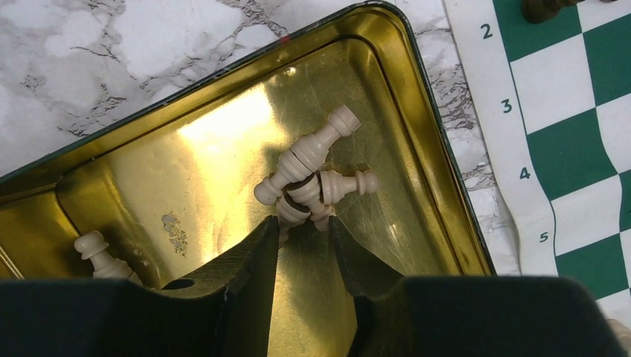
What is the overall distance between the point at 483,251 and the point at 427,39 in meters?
0.10

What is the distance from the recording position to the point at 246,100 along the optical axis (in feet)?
0.49

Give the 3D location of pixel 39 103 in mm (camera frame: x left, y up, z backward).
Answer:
(131, 37, -150)

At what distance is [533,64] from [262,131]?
0.442 ft

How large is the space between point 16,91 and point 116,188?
62 millimetres

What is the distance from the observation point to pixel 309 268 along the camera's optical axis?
171mm

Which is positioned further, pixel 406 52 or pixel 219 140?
pixel 219 140

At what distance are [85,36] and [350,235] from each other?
148 mm

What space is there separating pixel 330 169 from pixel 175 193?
77 mm

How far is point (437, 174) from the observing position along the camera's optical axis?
0.14m

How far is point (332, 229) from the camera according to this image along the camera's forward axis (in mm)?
127

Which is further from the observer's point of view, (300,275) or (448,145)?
(300,275)

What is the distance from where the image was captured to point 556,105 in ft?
0.52

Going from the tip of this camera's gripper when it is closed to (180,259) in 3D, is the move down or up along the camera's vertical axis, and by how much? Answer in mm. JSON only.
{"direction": "down", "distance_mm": 22}

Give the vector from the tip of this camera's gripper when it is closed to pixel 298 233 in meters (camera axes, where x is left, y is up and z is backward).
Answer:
(0.003, -0.008, -0.018)

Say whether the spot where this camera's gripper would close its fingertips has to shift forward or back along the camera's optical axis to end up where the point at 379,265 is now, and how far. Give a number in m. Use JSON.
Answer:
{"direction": "back", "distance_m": 0.061}

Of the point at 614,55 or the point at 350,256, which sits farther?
the point at 614,55

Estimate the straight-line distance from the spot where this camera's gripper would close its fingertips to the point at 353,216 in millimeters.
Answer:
30

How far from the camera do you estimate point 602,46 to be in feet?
0.50

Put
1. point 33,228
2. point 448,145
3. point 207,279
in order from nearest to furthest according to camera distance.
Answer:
point 207,279
point 448,145
point 33,228

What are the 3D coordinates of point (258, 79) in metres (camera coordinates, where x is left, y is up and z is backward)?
(0.028, 0.048, -0.149)

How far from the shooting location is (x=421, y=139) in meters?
0.14

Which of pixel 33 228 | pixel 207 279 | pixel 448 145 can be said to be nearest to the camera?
pixel 207 279

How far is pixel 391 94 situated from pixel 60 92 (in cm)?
15.5

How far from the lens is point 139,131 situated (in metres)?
0.14

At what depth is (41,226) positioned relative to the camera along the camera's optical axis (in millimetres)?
140

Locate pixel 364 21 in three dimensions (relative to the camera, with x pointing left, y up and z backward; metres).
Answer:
(-0.016, 0.056, -0.112)
